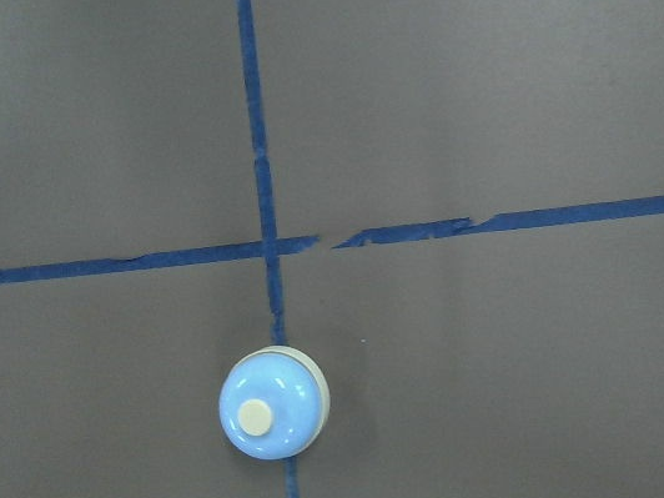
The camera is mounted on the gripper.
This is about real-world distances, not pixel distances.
<question>How far is pixel (406, 92) from pixel (462, 94)? A rough figure will do. Tell me briefly.</question>
<answer>3 centimeters or so.</answer>
<question>Give an estimate of the distance between pixel (130, 280) and pixel (462, 0). A rough figure will do. Tell me briefly.</question>
<answer>It comes to 27 centimeters.</answer>
<question>What's farther from the viewpoint: pixel (38, 205) or pixel (462, 0)? Tell me briefly.</question>
<answer>Probably pixel (38, 205).</answer>
